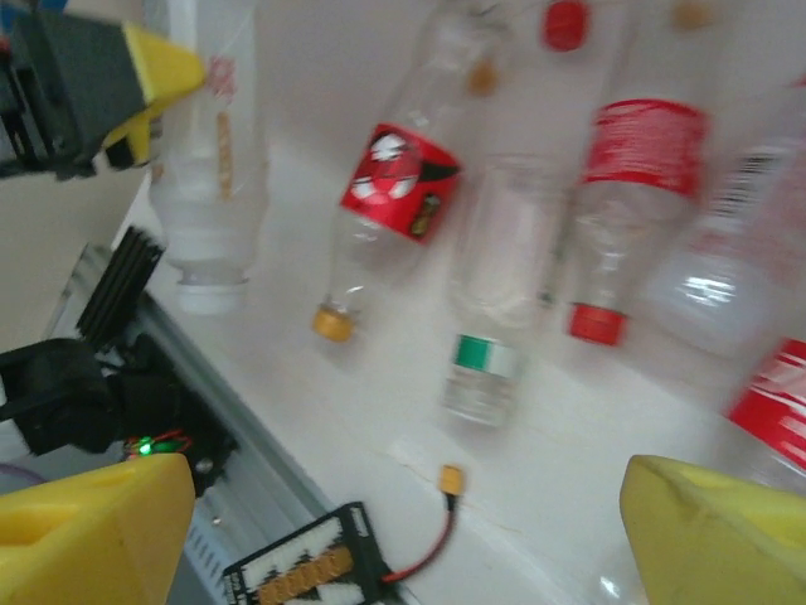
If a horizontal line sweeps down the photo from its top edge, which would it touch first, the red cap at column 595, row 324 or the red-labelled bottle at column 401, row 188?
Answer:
the red-labelled bottle
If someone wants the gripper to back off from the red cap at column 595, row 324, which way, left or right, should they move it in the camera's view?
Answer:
left
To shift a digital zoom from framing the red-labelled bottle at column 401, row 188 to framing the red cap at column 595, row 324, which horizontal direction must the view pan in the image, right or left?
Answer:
right
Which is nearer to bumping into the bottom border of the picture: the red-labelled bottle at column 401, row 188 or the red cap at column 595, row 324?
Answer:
the red cap
